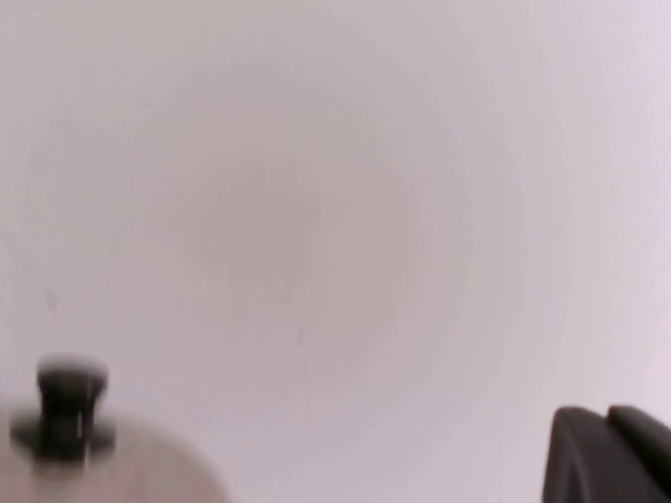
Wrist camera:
- How far is the surface at column 212, row 361 from where the picture was taken (mm)? Answer in JSON.
- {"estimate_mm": 552}
- distance camera the surface at column 614, row 25
In mm, please. Answer in JSON.
- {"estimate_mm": 491}
- Estimate the distance between the camera and the surface at column 535, row 53. In mm, please. Answer in JSON.
- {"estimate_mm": 493}
- So how far is the surface at column 621, row 318 from the surface at column 614, row 25 (mm)? Answer in JSON.
- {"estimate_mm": 212}
- How far does the camera sit from the surface at column 665, row 345 (mm)? Answer in JSON.
- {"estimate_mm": 549}
- Guess how far the surface at column 153, row 95 is from the lens. In mm, please. Answer in JSON.
- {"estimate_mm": 506}
